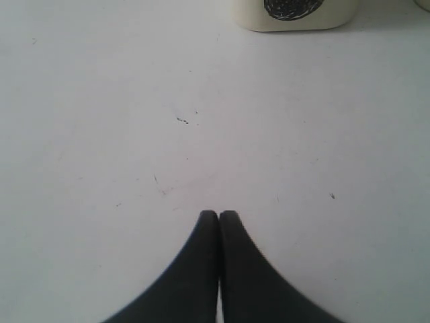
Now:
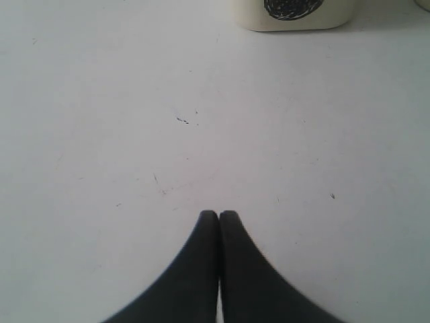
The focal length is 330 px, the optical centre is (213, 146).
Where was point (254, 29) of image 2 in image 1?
[254, 30]
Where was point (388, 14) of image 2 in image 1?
[388, 14]
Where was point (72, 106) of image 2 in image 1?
[72, 106]
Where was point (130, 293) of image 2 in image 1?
[129, 292]
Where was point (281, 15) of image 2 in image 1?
[281, 16]
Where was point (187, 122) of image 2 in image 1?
[186, 122]
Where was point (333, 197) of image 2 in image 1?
[333, 197]
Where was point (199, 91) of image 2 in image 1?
[199, 92]
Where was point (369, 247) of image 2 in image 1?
[369, 247]
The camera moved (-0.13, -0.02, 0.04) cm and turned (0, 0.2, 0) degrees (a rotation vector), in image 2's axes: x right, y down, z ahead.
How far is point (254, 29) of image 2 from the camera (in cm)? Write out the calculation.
In image 1: (254, 30)
Lens distortion: small
Corrected for the turn = (254, 30) rotated by (0, -0.2, 0) degrees = (253, 30)
Shift in x = 253 - 254 = -1 px, too small to triangulate
Depth: about 41.0 cm
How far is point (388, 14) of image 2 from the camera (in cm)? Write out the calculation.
In image 1: (388, 14)
Lens distortion: small
Corrected for the turn = (388, 14) rotated by (0, -0.2, 0) degrees = (387, 14)
Shift in x = 387 - 388 = -1 px, too small to triangulate
Depth: about 42.6 cm
